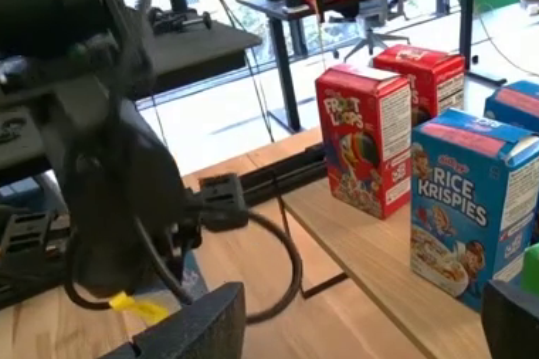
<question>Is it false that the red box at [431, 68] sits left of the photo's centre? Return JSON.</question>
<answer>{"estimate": "yes"}</answer>
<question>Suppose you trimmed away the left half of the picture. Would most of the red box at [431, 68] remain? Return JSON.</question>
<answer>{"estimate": "yes"}</answer>
